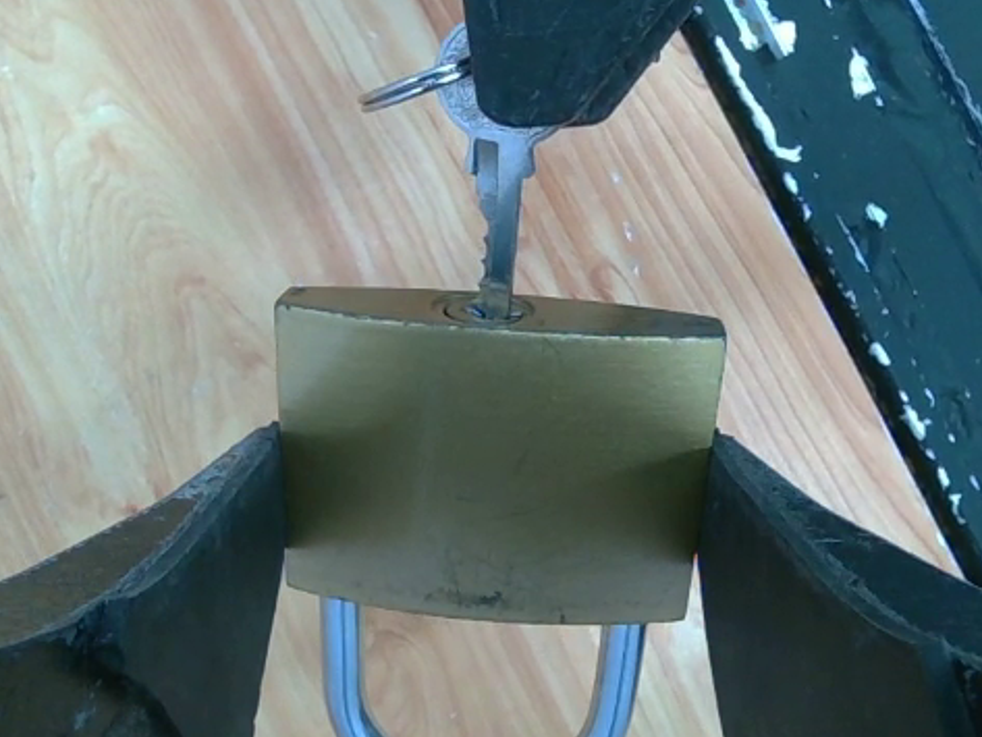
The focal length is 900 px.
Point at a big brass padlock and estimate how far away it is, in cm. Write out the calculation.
Position in the image: (499, 441)
Endpoints: (283, 445), (706, 470)
Size in pixels = √((706 − 283)² + (470 − 445)²) = 424 px
Actual size ≈ 6.4 cm
Depth = focal length × actual size ÷ size in pixels = 900 × 6.4 ÷ 424 = 13.6 cm
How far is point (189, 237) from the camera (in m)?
0.260
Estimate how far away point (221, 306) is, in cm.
25.8
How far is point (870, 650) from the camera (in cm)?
7.7
